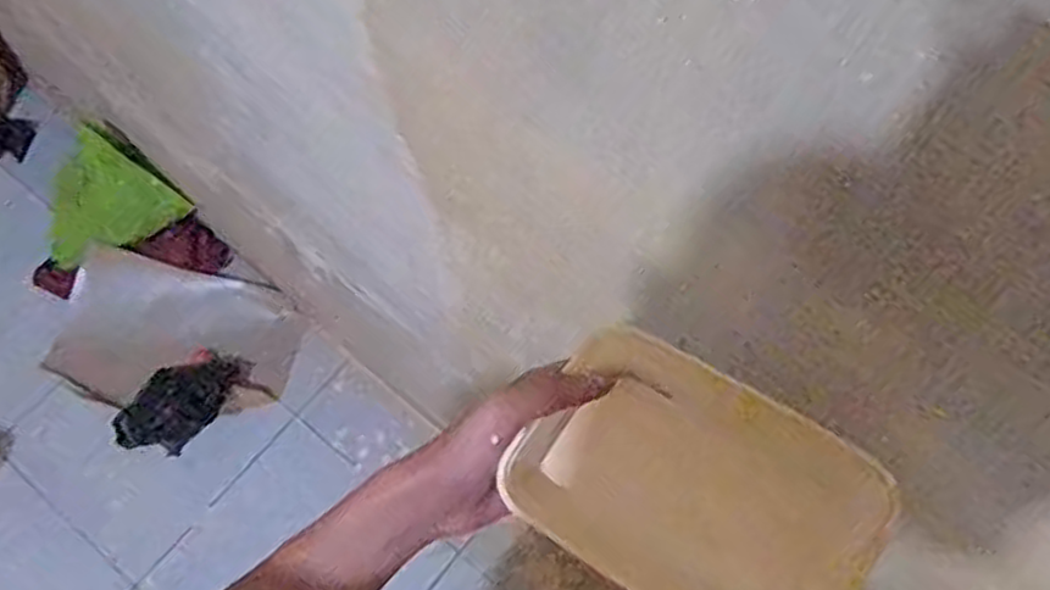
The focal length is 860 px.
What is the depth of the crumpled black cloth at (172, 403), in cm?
162.2
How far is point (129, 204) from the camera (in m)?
1.568
